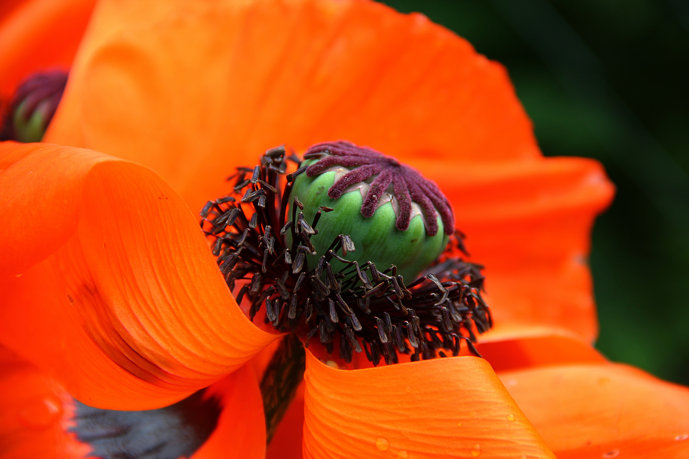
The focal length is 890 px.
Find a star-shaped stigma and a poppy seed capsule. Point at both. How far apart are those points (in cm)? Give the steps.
Star-shaped stigma: pixel (382, 182), depth ≈ 11.6 cm
Poppy seed capsule: pixel (373, 208), depth ≈ 11.3 cm
Difference across the image ≈ 0.4 cm
Depth difference = 11.6 − 11.3 = 0.3 cm
Straight-line distance = √(difference across the image² + depth difference²) = √(0.4² + 0.3²) = 0.5 cm
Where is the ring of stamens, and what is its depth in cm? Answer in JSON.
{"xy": [330, 291], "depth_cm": 11.2}
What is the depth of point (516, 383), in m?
0.132
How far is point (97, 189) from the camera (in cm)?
10.0
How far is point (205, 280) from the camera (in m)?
0.102
